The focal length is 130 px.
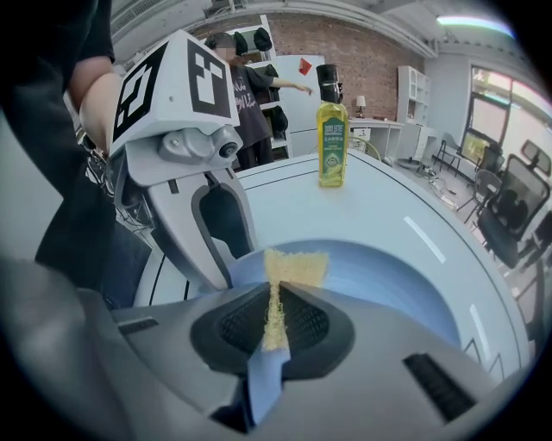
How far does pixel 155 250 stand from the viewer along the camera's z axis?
0.685 ft

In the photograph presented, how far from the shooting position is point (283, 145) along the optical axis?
1.365 meters

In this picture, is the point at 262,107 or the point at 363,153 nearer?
the point at 363,153

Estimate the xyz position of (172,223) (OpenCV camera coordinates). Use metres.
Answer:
(-0.065, 0.003, 0.069)

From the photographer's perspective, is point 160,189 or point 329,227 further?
point 329,227

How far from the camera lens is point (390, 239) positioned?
0.142 metres

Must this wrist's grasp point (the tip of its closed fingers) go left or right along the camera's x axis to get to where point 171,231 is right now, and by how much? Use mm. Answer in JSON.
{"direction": "left", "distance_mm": 58}

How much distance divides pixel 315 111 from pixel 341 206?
158.8cm

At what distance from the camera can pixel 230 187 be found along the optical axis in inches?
5.12

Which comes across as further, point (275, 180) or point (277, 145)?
point (277, 145)

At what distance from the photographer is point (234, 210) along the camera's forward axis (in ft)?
0.438

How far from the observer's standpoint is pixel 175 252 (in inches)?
2.92

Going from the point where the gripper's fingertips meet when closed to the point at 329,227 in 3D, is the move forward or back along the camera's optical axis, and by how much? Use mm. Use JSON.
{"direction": "forward", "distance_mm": 73}

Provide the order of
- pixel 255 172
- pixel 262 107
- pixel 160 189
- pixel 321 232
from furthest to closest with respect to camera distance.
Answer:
pixel 262 107 → pixel 255 172 → pixel 321 232 → pixel 160 189

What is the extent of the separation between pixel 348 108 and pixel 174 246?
110.49 inches

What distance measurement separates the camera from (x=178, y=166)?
0.075 m

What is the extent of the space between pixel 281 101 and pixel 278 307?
1.560 m

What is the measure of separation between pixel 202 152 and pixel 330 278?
169 millimetres

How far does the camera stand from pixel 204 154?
8.5cm

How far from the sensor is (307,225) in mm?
192

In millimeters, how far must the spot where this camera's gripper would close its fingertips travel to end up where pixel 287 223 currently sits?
109

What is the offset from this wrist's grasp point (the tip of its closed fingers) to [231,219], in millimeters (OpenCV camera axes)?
(-40, -52, 31)

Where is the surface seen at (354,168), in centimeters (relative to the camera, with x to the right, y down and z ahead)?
(20.0, -12.7, 28.8)

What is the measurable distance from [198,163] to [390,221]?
0.252m

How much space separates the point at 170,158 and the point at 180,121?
1.13 inches

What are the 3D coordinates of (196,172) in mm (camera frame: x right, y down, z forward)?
(-62, -36, 90)

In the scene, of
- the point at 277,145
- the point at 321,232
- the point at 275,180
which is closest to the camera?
the point at 321,232
